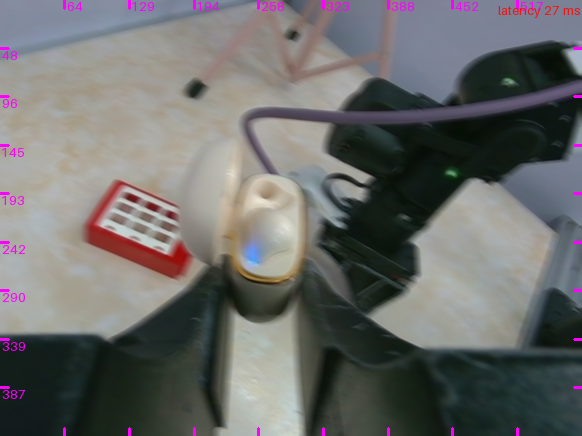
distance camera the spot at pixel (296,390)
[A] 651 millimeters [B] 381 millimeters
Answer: B
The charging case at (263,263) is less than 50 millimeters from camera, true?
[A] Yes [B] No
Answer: B
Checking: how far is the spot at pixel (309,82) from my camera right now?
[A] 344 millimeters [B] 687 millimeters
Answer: B
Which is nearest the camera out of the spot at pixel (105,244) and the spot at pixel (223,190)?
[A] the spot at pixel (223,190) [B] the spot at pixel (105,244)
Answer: A
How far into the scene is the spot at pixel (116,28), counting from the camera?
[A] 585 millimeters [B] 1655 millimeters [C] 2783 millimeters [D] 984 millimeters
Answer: A
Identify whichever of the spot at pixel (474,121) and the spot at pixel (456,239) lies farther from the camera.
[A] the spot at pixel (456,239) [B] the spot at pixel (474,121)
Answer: A
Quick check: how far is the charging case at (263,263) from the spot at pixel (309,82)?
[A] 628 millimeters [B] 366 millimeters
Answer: A
